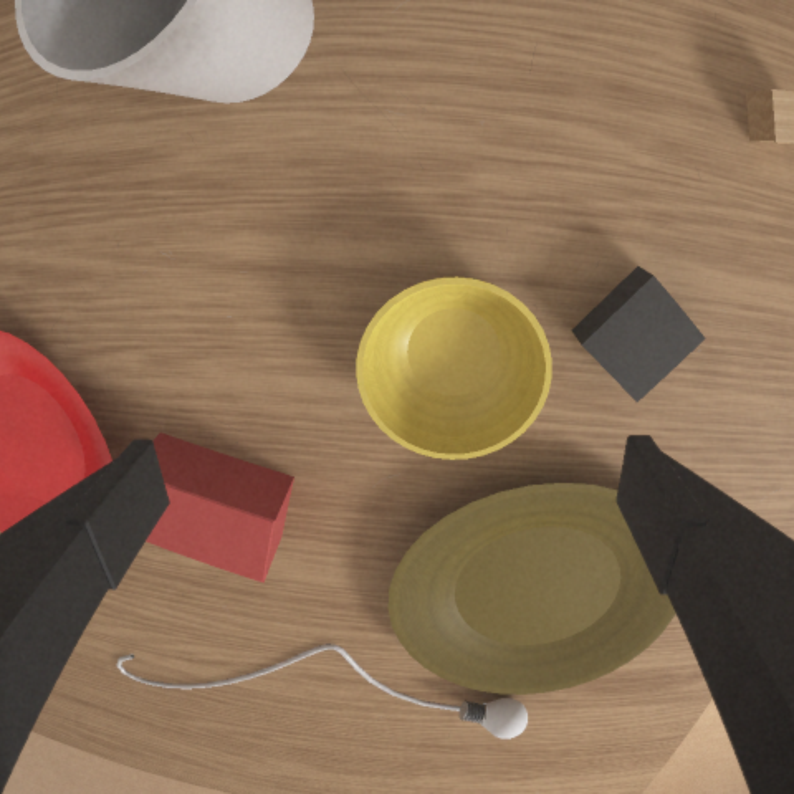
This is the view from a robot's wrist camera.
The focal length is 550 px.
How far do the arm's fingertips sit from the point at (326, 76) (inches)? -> 8.0
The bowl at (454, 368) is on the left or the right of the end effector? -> right
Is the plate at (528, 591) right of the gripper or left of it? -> right
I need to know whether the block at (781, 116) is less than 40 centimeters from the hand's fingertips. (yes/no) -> Yes.
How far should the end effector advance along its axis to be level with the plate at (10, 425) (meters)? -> 0.177
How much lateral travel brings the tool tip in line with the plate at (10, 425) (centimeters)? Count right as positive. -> -28.2
